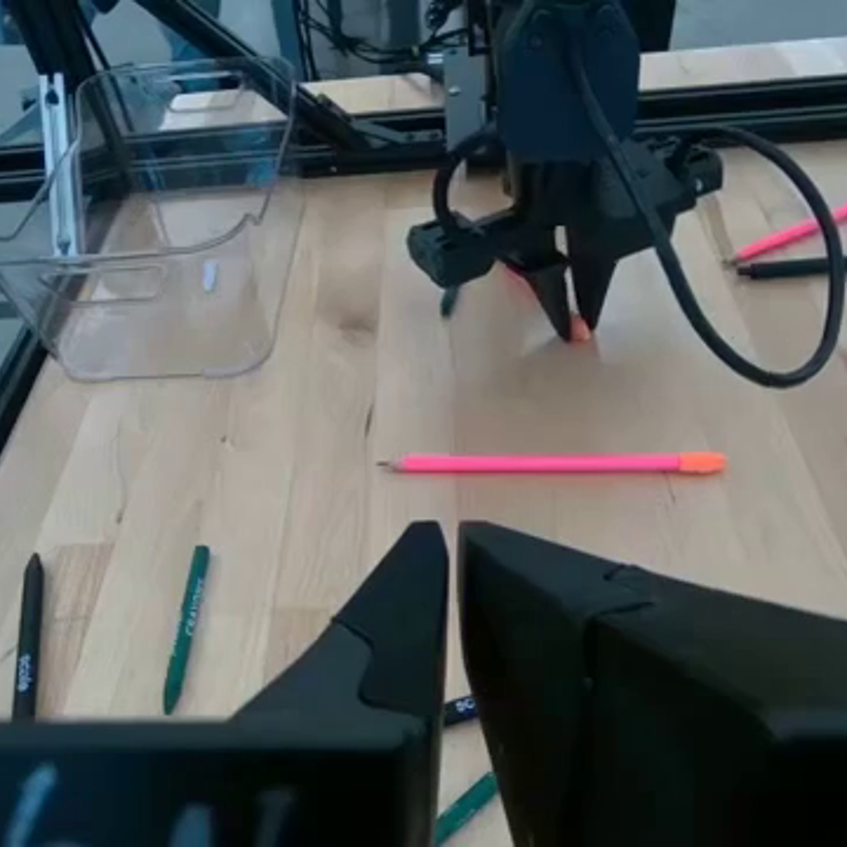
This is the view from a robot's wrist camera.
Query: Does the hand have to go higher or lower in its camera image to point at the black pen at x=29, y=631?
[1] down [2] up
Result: 1
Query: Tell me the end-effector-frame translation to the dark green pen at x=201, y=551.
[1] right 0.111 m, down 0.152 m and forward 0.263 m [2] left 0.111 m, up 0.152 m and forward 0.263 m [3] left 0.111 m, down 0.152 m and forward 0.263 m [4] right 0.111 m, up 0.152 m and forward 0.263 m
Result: 3
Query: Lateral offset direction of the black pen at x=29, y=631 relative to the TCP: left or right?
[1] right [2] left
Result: 2
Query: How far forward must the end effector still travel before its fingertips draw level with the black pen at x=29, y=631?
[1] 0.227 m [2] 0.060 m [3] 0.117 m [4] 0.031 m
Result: 1
